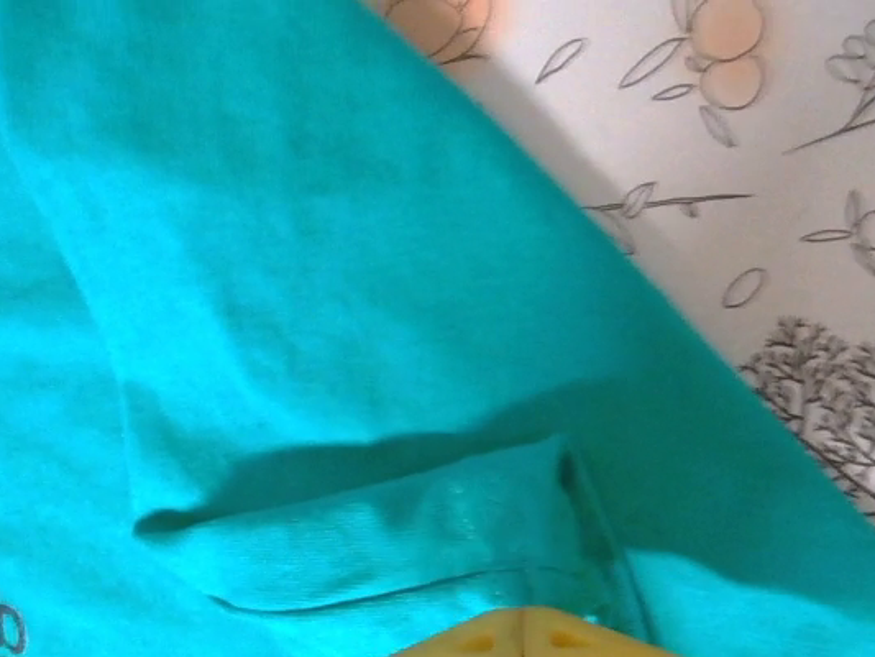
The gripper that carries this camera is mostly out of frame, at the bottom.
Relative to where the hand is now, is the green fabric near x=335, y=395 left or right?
Left
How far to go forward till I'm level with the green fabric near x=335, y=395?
3.4cm
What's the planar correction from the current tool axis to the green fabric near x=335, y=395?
Left: 3.3cm, then up: 2.3cm
